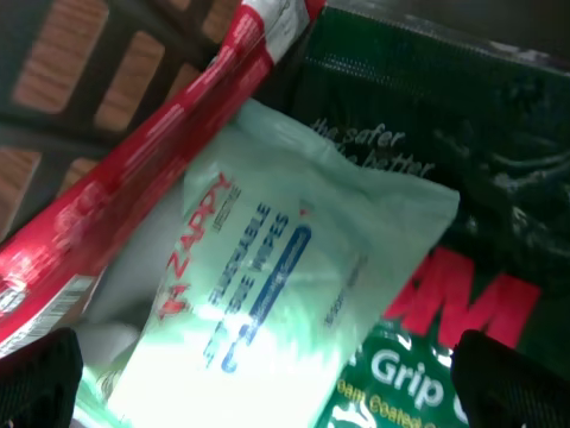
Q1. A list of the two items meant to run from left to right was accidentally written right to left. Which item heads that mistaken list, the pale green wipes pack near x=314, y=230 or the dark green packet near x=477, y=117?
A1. the dark green packet

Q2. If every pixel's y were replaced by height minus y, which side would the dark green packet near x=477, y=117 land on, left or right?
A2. right

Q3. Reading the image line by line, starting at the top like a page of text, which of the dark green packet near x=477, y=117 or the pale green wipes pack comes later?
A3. the pale green wipes pack

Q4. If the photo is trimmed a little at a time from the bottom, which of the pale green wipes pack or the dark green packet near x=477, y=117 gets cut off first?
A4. the pale green wipes pack

